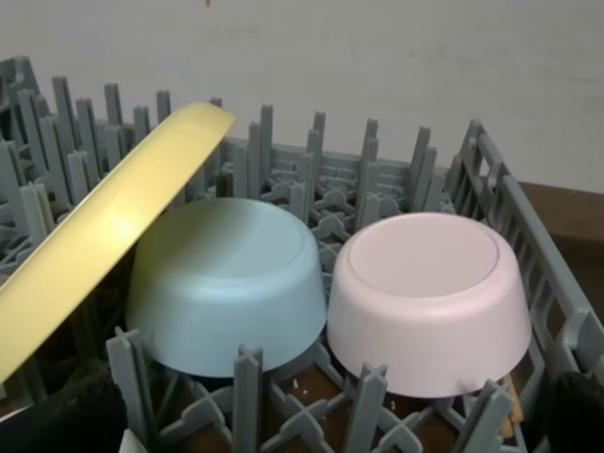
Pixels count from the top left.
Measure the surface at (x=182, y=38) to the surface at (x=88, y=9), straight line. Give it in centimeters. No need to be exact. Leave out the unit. 12
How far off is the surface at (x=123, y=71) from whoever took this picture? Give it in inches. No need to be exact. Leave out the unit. 24
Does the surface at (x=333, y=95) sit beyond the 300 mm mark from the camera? yes
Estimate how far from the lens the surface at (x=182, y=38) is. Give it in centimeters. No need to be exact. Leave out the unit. 57
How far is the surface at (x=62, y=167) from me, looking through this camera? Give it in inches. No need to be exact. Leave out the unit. 17
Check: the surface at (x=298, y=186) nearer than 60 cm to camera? yes
